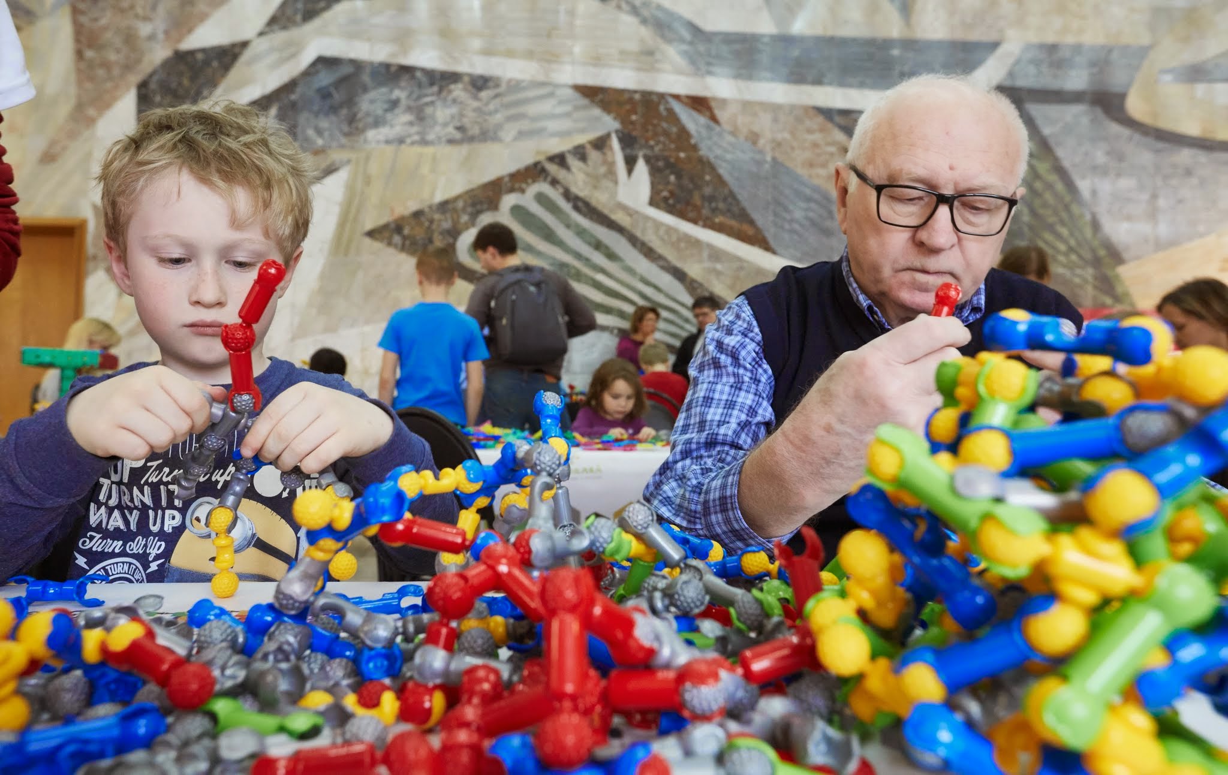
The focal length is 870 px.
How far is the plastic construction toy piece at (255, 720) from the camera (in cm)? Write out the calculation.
Edges: (201, 709), (324, 720)
True span ≈ 6.6 cm
Span in pixels = √((324 - 201)² + (720 - 709)²) = 123 px
Depth = focal length × true span / span in pixels = 870 × 6.6 / 123 = 46.7 cm
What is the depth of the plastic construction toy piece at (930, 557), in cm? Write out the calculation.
Edges: (862, 485), (994, 616)
True span ≈ 9.6 cm
Span in pixels = √((994 - 862)² + (616 - 485)²) = 186 px
Depth = focal length × true span / span in pixels = 870 × 9.6 / 186 = 44.9 cm
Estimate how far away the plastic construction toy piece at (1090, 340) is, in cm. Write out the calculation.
Edges: (983, 332), (1170, 345)
True span ≈ 10.2 cm
Span in pixels = √((1170 - 983)² + (345 - 332)²) = 187 px
Depth = focal length × true span / span in pixels = 870 × 10.2 / 187 = 47.5 cm
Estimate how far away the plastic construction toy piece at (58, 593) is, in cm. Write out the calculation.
Edges: (8, 601), (103, 600)
True span ≈ 9.2 cm
Span in pixels = √((103 - 8)² + (601 - 600)²) = 95 px
Depth = focal length × true span / span in pixels = 870 × 9.2 / 95 = 84.3 cm
